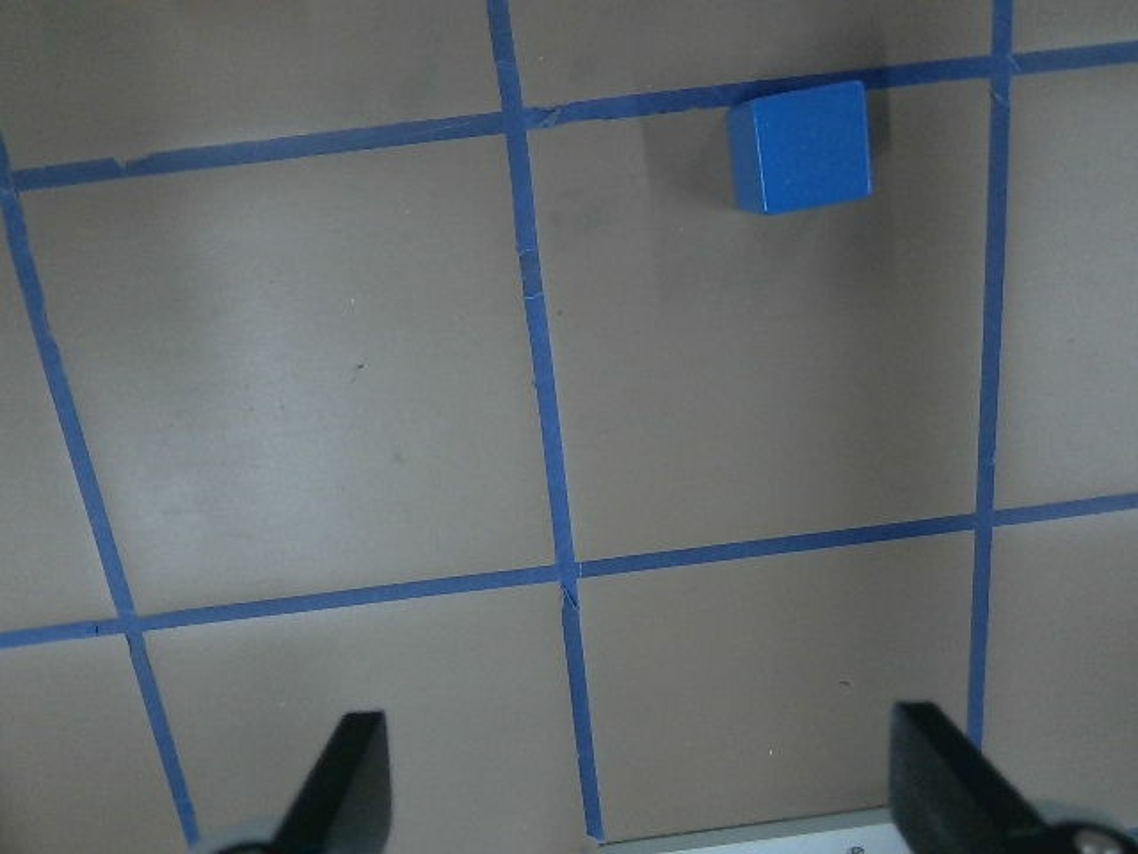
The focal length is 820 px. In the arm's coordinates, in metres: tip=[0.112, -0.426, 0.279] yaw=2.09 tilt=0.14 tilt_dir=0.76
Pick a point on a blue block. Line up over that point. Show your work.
Blue block: pixel (801, 143)
Going straight down, the gripper lands at: (578, 415)
Offset right in the picture ≈ 0.097 m
Offset up in the picture ≈ 0.131 m
Picture right, in the arm's axes = (cos(yaw), sin(yaw)) = (cos(2.09), sin(2.09)) = (-0.496, 0.868)
Picture up, in the arm's axes = (-sin(yaw), cos(yaw)) = (-0.868, -0.496)
Move = offset right · picture right + offset up · picture up = 0.097 · (-0.496, 0.868) + 0.131 · (-0.868, -0.496) = (-0.162, 0.019) m
Target = tip + move = (0.112, -0.426) + (-0.162, 0.019) = (-0.050, -0.407) m
Length of the move = √((-0.162)² + 0.019²) = 0.163 m
Lined up before moving (within 0.02 m)? 0.163 ≥ 0.02, so no
